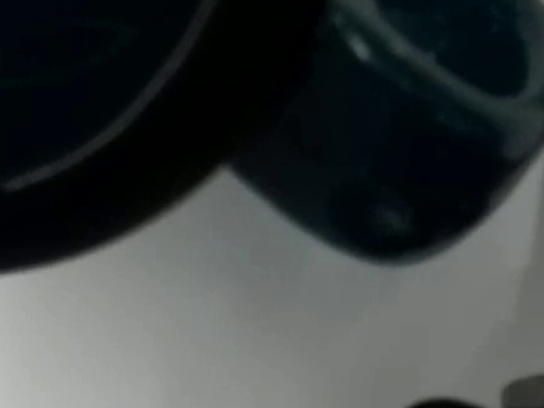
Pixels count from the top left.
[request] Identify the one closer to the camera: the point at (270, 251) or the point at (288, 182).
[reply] point at (288, 182)
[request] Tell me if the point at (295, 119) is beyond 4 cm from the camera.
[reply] yes
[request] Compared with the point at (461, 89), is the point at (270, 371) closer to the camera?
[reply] no
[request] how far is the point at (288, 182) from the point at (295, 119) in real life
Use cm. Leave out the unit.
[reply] 0.8
